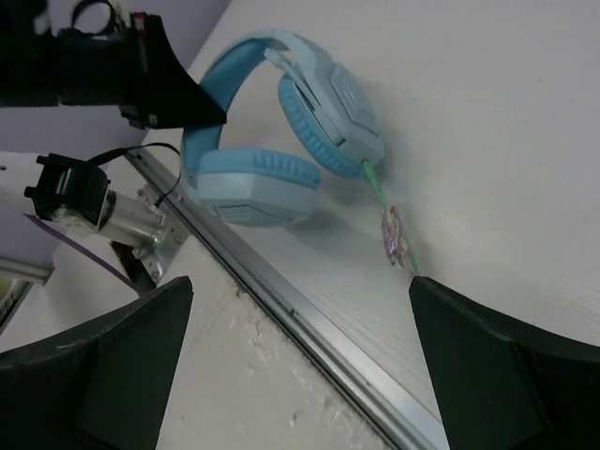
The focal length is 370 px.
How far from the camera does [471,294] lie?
26.9 centimetres

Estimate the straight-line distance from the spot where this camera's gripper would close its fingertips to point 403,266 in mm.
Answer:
160

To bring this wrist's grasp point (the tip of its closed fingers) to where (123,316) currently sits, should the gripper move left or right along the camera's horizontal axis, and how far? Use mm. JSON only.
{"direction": "left", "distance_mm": 48}

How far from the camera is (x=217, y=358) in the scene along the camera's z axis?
393 mm

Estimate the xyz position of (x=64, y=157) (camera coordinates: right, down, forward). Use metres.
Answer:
(-0.299, -0.088, 0.454)

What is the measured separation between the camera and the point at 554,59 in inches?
11.59

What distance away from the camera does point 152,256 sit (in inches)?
20.95

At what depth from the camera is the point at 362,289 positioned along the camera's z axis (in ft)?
1.07

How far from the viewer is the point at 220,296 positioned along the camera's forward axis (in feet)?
1.40

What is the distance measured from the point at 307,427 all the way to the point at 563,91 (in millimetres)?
335

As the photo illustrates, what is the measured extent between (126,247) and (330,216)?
1.274 ft

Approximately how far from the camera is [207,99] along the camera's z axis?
37.5 centimetres

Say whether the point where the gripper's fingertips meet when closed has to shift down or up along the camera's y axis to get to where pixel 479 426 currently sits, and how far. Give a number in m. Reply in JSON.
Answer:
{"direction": "down", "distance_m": 0.027}

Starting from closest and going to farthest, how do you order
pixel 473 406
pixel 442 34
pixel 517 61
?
pixel 473 406
pixel 517 61
pixel 442 34

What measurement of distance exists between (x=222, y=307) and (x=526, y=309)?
0.30 metres

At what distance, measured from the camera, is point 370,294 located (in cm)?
31.8

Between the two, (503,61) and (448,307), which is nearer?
(448,307)

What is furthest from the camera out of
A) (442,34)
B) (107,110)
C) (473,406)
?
(107,110)

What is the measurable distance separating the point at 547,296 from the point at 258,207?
206 mm

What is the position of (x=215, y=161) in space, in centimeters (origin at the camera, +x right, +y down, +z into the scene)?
(-6.7, -4.9, 27.6)

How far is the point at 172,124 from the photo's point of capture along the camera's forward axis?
358mm

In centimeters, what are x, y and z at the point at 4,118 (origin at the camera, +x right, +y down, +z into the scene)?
(-52.4, -19.0, 63.6)

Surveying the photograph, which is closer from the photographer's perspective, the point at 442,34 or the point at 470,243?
the point at 470,243

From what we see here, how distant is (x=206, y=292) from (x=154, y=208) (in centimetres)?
18.3

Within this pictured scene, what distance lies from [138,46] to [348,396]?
13.20 inches

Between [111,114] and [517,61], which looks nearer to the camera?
[517,61]

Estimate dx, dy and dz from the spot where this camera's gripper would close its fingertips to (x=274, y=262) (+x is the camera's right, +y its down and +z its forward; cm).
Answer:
(-3.1, 1.5, 25.1)
